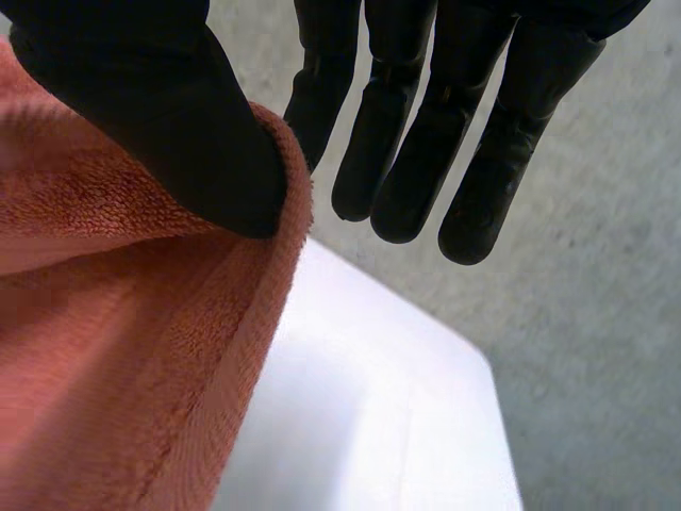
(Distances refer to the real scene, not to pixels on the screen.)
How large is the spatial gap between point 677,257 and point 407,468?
498 millimetres

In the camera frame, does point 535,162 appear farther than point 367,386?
Yes

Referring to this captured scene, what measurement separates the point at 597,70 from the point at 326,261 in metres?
0.45

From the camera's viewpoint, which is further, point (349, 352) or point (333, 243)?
point (333, 243)

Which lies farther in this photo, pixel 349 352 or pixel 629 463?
pixel 629 463

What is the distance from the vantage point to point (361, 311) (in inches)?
22.24

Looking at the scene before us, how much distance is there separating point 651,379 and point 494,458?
1.196 ft

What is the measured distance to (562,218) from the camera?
0.59 meters

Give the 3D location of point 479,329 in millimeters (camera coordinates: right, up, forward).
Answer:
(226, -123, 664)

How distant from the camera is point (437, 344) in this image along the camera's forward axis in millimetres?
596

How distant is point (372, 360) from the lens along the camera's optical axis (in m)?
0.47

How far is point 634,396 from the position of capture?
24.94 inches

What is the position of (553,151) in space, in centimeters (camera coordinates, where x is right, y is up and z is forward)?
(29.9, 13.8, 57.4)

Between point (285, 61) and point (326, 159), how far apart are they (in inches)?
6.13

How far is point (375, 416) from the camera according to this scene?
38.2 centimetres

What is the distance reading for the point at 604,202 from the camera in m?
0.57

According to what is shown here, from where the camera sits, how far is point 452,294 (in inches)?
25.95

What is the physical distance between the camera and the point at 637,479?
0.67m

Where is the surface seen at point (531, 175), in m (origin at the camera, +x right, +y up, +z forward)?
(0.274, 0.108, 0.588)

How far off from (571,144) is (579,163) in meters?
0.03

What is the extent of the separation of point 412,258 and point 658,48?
41.0cm
